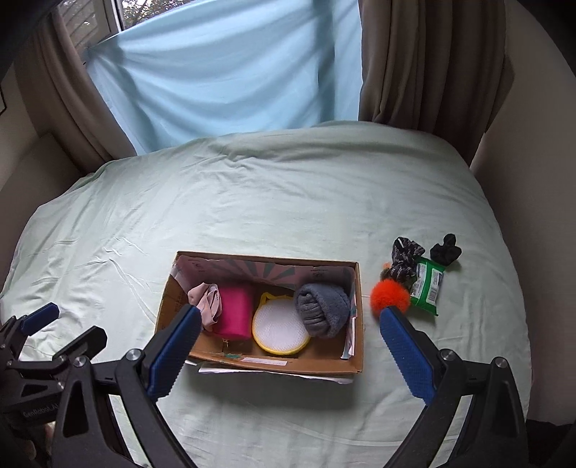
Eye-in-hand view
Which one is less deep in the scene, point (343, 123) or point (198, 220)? point (198, 220)
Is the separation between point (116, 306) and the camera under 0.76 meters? yes
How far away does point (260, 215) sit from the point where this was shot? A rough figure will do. ~0.52 meters
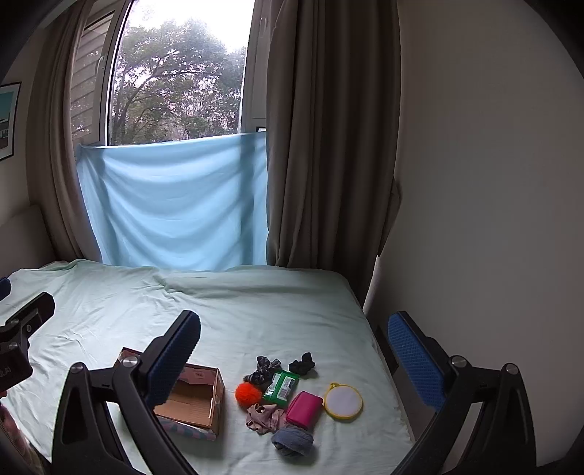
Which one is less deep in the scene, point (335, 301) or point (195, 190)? point (335, 301)
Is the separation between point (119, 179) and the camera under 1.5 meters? yes
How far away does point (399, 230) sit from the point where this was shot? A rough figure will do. ~0.86 meters
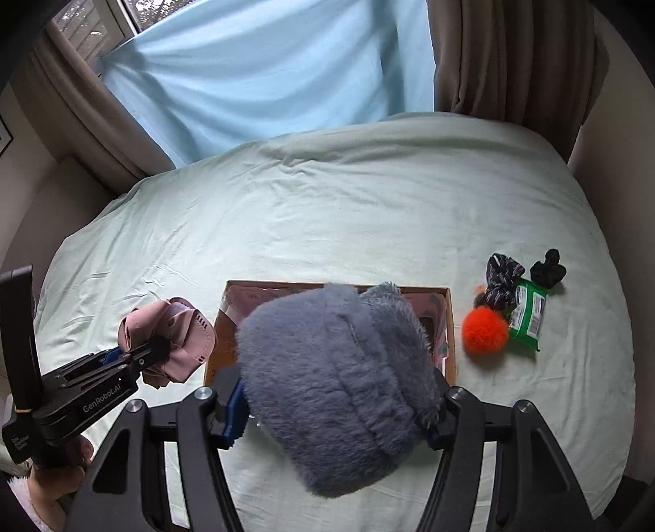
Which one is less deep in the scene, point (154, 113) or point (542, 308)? point (542, 308)
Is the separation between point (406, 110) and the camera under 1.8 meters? yes
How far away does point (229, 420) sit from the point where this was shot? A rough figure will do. ~0.07 meters
